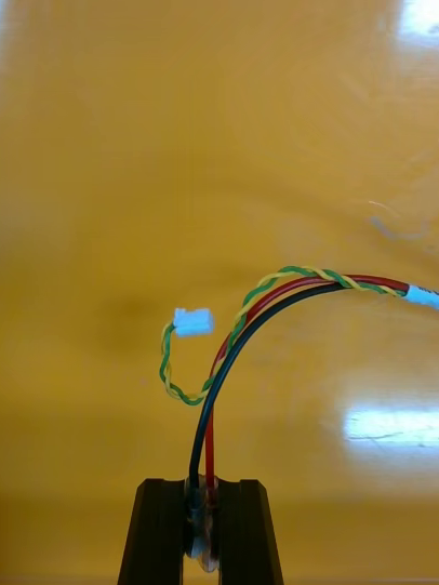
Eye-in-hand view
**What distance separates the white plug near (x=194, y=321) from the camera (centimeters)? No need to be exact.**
12

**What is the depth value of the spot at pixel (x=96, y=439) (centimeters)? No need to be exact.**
14

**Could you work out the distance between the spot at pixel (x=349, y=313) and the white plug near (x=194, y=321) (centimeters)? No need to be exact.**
5

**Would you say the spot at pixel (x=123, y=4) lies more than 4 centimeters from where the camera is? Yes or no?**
Yes

